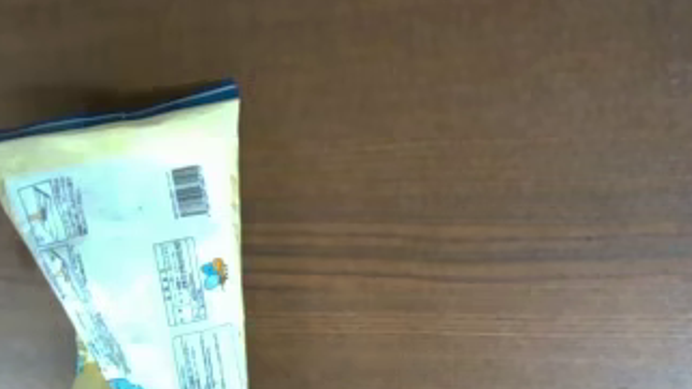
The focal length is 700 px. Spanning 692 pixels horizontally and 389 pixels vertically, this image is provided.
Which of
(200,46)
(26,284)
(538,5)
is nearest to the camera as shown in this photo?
(538,5)

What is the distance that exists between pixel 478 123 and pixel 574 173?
5.0 cm

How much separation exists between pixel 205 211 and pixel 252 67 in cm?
8.8

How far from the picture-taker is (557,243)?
34.8cm

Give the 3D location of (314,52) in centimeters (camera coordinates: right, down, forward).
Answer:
(-1.7, -7.1, 35.8)

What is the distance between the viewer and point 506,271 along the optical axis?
0.35 m

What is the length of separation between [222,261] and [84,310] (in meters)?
0.07

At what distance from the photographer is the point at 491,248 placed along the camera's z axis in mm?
353

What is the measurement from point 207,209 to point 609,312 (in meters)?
0.20

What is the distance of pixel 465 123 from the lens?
0.35 meters

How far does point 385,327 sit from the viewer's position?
36.4cm

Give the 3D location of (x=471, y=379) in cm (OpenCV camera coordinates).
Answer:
(6.3, 9.4, 35.9)

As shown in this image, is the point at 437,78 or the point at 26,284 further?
the point at 26,284

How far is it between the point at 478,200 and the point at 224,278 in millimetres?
129

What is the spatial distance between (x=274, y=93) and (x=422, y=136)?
0.08m

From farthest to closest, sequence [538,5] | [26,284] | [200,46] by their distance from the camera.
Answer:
[26,284] > [200,46] > [538,5]

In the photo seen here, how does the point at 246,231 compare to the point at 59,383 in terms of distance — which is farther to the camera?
the point at 59,383

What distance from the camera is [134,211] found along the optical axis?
1.013 feet

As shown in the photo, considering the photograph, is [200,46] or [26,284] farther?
[26,284]

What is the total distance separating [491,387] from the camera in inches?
14.10

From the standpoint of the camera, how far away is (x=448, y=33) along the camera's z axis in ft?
1.14

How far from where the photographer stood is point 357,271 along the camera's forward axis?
1.193 ft

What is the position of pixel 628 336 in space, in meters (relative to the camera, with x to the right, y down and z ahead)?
(0.133, 0.068, 0.347)
